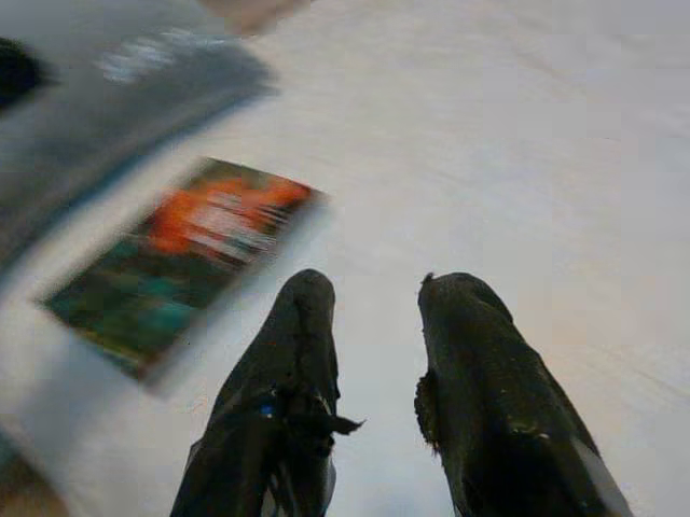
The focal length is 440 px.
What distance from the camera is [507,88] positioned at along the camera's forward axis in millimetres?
508

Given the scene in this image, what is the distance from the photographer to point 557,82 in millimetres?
501

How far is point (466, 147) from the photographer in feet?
1.45

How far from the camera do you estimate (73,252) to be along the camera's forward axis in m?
0.42

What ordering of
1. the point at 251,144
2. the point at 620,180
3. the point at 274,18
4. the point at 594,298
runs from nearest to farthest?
the point at 594,298
the point at 620,180
the point at 251,144
the point at 274,18

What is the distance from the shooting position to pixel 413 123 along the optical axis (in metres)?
0.48

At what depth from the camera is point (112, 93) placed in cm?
42.5

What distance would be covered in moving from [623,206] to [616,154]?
7.3cm

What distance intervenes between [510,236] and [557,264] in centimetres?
4.3

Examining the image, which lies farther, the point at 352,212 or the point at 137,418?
the point at 352,212

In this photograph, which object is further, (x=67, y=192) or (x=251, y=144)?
(x=251, y=144)

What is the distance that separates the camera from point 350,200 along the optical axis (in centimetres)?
40.8

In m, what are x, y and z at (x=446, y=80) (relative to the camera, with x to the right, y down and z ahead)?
(0.131, -0.219, 0.544)

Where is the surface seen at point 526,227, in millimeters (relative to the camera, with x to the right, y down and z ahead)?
(150, -23, 355)

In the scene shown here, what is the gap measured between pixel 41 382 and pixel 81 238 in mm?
144

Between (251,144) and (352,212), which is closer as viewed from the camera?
(352,212)

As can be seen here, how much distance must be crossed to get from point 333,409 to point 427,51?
0.63 metres

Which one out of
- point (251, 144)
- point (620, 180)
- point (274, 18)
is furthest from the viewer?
point (274, 18)

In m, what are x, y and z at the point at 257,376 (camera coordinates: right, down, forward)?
(-0.013, 0.018, 0.067)

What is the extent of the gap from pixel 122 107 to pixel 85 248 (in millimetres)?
143

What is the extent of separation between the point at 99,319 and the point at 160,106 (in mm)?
236

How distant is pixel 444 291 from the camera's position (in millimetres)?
89

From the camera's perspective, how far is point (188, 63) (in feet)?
1.53
